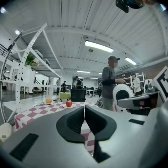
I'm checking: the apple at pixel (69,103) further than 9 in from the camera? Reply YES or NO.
YES
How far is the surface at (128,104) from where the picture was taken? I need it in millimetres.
100 mm
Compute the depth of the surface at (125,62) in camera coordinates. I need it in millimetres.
2710 mm
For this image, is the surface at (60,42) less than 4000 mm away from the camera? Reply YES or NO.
YES
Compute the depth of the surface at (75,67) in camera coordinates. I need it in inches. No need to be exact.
171 in
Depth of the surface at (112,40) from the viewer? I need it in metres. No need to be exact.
1.35 m
